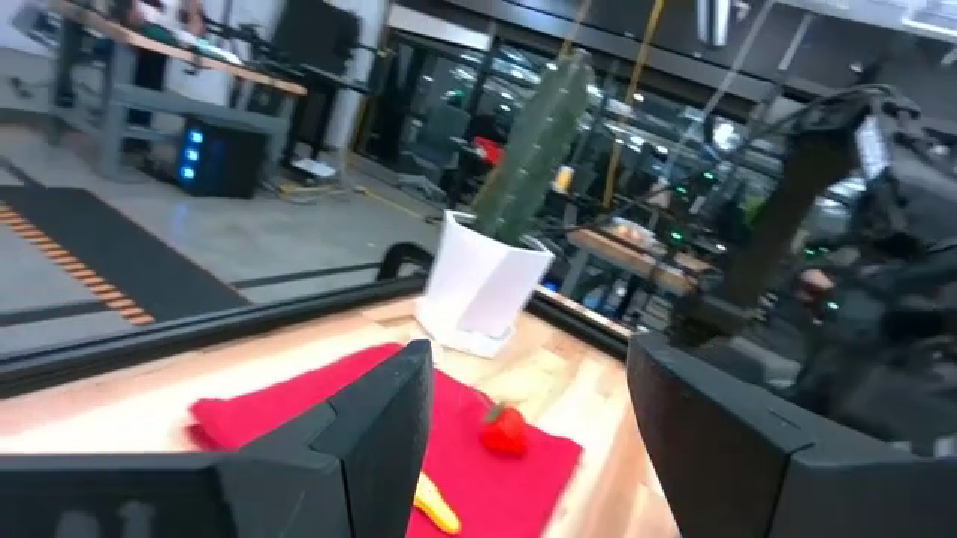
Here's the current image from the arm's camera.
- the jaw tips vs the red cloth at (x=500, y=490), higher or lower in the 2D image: higher
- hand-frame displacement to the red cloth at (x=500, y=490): right by 0.002 m, down by 0.232 m, forward by 0.199 m
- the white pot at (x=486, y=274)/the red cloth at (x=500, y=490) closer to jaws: the red cloth
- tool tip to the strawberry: 0.323 m
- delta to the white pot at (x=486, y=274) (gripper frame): left by 0.008 m, down by 0.133 m, forward by 0.420 m
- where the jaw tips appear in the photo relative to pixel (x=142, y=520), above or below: above
